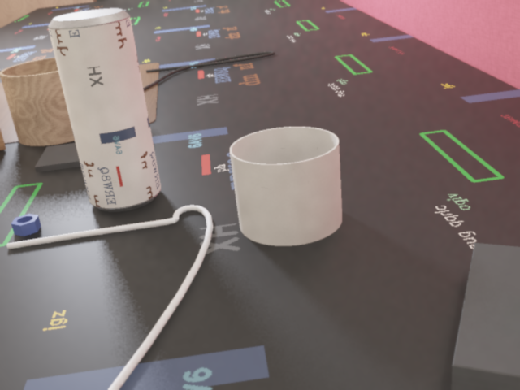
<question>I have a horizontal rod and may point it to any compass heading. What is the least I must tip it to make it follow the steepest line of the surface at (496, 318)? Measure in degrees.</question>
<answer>0 degrees.</answer>
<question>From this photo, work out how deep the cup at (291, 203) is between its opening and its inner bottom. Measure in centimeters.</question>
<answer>5cm.</answer>
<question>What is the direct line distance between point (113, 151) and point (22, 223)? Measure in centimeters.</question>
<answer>8cm.</answer>
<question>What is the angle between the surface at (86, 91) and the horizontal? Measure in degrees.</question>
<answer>90 degrees.</answer>
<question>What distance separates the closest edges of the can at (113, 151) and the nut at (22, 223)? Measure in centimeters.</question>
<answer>4cm.</answer>
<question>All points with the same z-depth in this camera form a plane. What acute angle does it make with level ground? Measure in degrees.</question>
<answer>66 degrees.</answer>
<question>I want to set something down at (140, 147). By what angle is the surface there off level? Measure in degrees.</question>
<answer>90 degrees.</answer>
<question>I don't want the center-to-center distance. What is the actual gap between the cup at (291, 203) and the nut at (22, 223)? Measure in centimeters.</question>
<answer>14cm.</answer>
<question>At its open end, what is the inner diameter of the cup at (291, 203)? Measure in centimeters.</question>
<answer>6cm.</answer>
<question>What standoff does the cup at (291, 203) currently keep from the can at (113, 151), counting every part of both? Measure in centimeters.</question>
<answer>8cm.</answer>
